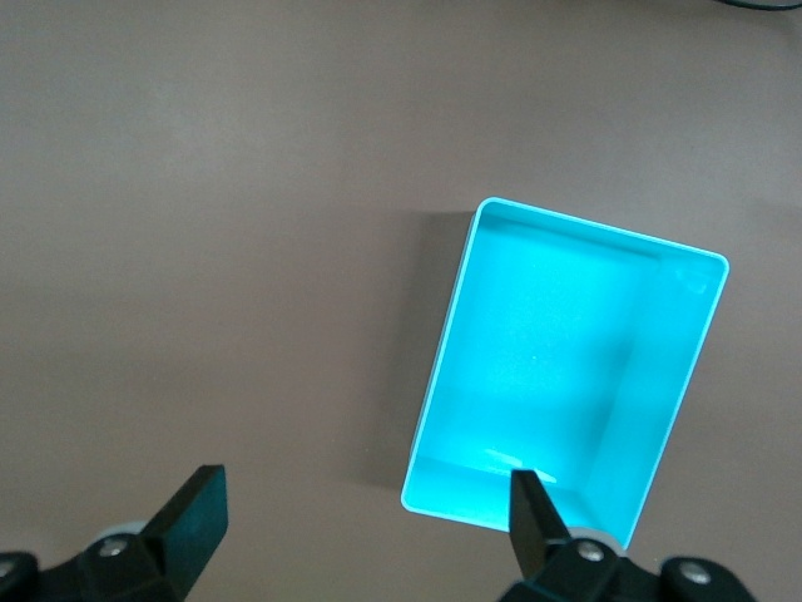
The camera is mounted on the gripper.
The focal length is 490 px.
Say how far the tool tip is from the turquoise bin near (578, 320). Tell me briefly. I estimate 44.9 cm.
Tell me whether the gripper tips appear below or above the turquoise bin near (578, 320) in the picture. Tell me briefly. The gripper tips appear below the turquoise bin near (578, 320) in the picture.
